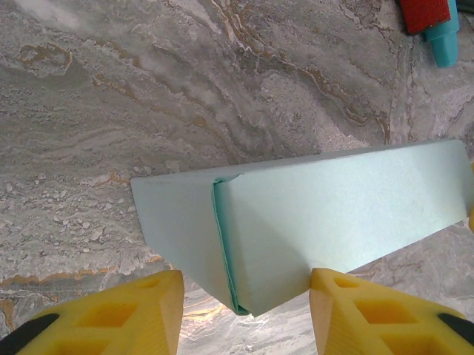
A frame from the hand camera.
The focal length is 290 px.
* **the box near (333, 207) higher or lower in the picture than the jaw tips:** higher
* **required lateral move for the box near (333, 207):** right
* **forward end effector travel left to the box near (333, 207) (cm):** 2.0
